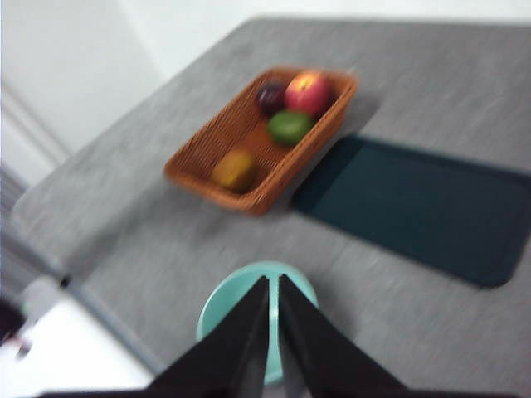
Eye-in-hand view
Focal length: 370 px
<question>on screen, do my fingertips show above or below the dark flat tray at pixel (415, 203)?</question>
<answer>Below.</answer>
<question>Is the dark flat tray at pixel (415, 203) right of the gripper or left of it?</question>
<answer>Right.</answer>
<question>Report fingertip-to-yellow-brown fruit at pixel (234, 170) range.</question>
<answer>0.405 metres.</answer>
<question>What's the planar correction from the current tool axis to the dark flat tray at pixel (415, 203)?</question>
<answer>0.172 metres to the right and 0.098 metres down.</answer>
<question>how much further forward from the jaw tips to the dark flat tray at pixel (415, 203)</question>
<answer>0.315 metres.</answer>
